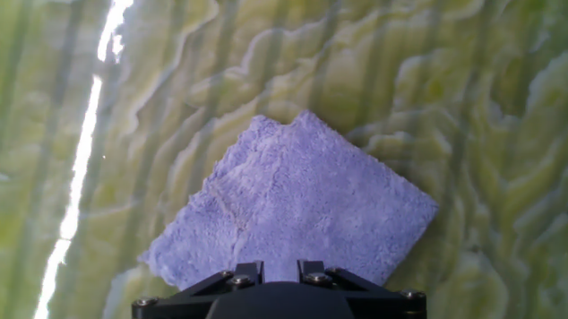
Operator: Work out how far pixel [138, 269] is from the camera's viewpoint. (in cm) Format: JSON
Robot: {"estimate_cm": 32.4}
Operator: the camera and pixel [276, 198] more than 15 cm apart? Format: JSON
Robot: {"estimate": true}
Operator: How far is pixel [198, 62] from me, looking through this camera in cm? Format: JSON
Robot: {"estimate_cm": 32.4}
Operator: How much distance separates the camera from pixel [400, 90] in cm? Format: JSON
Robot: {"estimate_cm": 32.3}
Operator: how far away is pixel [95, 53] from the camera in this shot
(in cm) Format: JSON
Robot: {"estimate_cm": 32.4}
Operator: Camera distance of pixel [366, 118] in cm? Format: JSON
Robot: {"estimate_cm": 32.3}
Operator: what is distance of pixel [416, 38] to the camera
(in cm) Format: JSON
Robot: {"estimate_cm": 32.2}
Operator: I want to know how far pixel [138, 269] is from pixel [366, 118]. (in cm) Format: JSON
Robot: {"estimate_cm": 21.8}
